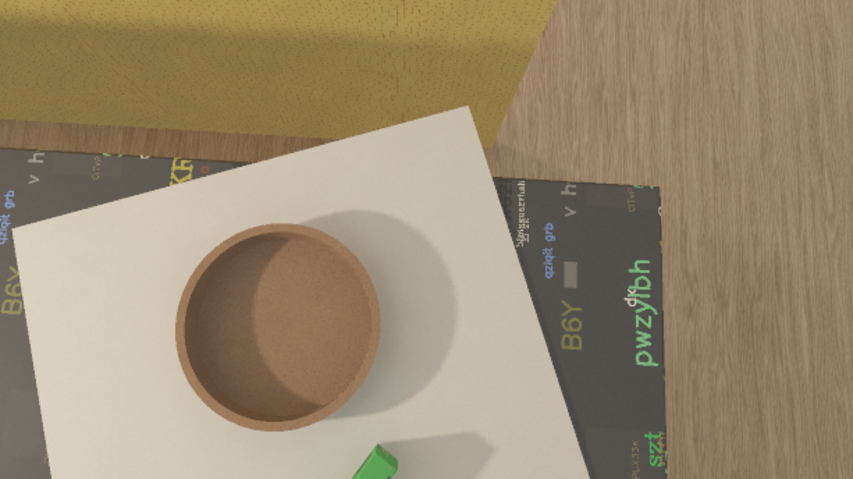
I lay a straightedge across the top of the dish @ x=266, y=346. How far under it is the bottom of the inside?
2.0 cm.
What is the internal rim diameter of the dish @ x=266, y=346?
10.3 cm.
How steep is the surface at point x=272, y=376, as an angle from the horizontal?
0 degrees.
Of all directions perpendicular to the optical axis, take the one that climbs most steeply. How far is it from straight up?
80 degrees.
